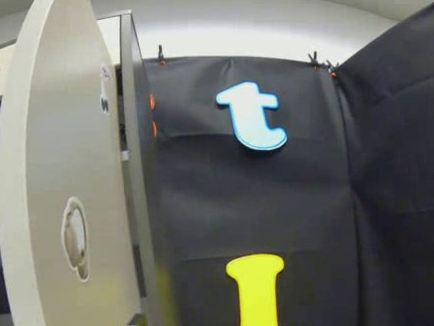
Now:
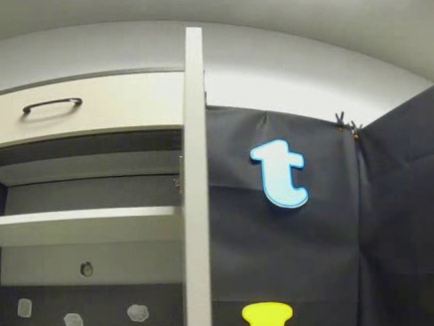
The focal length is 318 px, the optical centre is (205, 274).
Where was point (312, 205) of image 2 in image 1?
[292, 145]
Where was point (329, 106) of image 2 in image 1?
[301, 49]
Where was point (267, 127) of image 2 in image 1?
[233, 72]
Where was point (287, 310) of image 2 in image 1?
[277, 262]
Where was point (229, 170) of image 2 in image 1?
[194, 117]
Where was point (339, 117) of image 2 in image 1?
[312, 57]
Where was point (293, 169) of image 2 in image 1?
[266, 110]
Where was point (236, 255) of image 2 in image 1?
[214, 207]
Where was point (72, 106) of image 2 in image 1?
out of view
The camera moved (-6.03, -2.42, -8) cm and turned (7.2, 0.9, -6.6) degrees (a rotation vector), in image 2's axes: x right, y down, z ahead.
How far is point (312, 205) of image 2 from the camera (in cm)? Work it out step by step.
Match in image 1: (292, 145)
Lens distortion: too large to triangulate
Depth by eye ≈ 89.0 cm
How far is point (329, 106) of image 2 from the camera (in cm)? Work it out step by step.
Match in image 1: (301, 49)
Lens distortion: too large to triangulate
Depth by eye ≈ 98.2 cm
